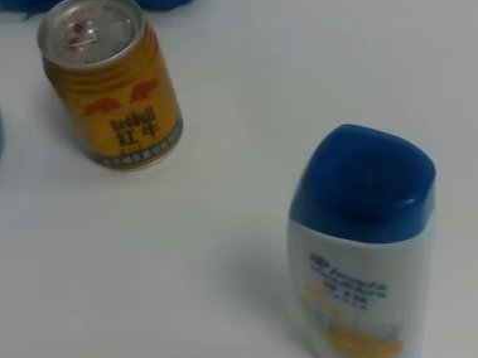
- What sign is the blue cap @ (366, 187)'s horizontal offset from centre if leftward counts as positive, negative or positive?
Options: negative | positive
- negative
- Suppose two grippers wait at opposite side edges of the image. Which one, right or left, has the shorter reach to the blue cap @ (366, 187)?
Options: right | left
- right
